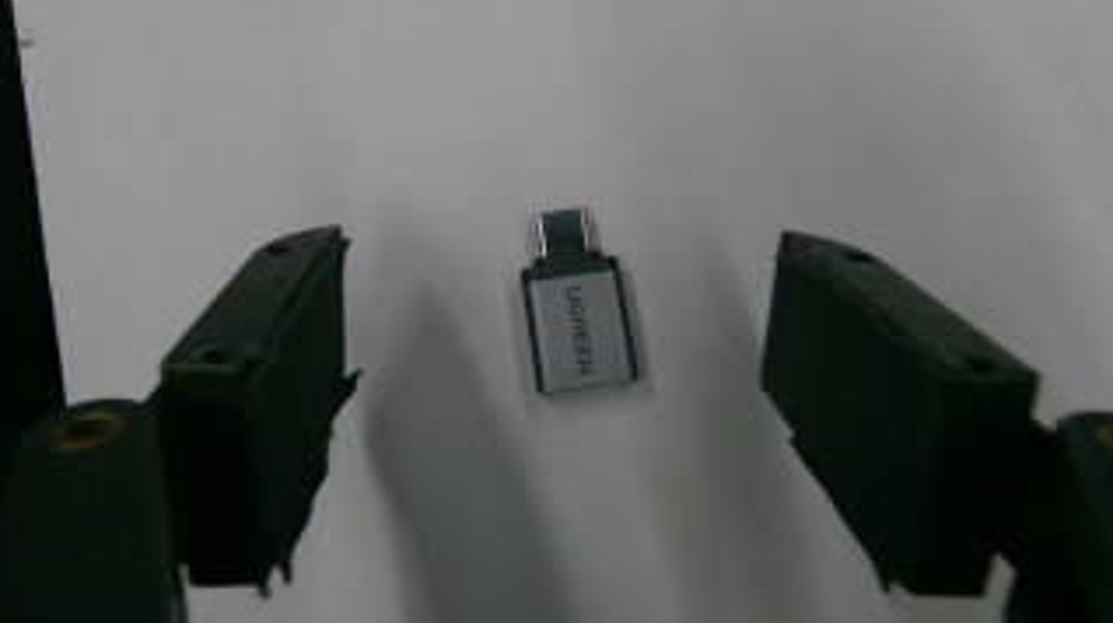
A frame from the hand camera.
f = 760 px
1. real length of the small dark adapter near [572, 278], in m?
0.027 m
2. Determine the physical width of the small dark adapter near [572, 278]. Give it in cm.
1.4 cm
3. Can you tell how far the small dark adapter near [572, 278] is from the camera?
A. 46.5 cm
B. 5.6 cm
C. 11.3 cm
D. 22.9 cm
C
